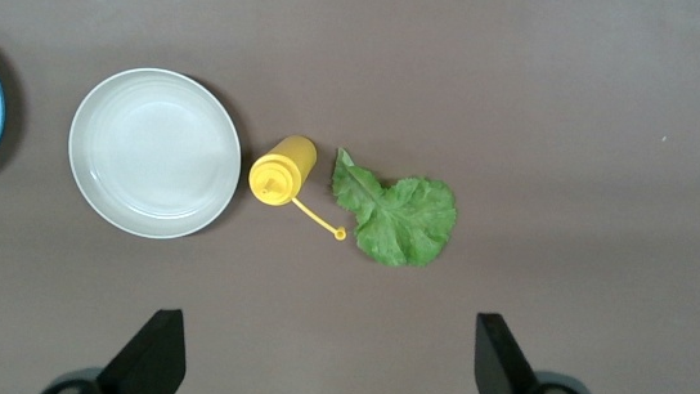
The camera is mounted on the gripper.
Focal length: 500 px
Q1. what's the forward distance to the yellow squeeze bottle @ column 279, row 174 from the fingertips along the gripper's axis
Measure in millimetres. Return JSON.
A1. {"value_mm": 276}

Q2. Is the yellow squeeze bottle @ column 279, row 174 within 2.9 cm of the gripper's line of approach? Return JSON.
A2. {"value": false}

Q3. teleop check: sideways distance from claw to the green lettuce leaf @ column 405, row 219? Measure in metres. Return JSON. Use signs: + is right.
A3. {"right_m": 0.060}

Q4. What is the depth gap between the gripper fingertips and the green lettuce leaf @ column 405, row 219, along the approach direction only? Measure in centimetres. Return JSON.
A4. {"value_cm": 41.0}

